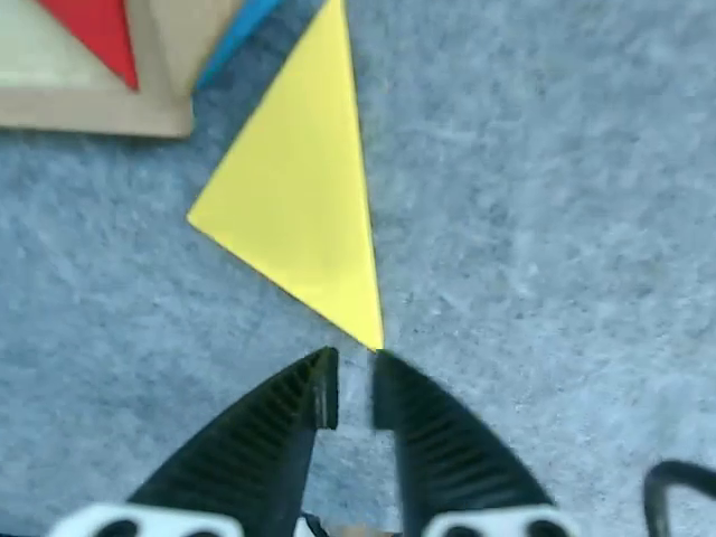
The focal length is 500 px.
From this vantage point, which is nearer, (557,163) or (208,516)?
(208,516)

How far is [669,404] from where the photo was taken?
17.2 cm

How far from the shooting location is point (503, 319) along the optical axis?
0.16 meters

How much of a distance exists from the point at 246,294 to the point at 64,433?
0.10m

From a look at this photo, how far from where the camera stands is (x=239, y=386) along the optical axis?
0.574ft

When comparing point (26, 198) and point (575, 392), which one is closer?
point (26, 198)

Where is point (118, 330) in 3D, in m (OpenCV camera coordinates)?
(-0.084, 0.020, 0.167)

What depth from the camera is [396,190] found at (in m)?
0.14

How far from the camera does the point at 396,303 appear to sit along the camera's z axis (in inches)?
6.26

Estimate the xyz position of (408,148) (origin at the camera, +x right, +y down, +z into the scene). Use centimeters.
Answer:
(1.0, -3.3, 13.6)

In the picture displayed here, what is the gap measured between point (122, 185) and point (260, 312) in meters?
0.06

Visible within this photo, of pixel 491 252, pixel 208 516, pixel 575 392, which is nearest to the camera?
pixel 208 516

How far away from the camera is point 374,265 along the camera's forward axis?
0.488 ft

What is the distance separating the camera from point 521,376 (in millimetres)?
170

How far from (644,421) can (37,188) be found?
0.21 meters

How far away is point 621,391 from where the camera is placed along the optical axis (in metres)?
0.17

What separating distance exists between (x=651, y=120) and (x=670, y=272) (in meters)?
0.05

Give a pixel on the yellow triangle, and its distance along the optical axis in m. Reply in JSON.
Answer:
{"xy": [303, 214], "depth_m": 0.138}
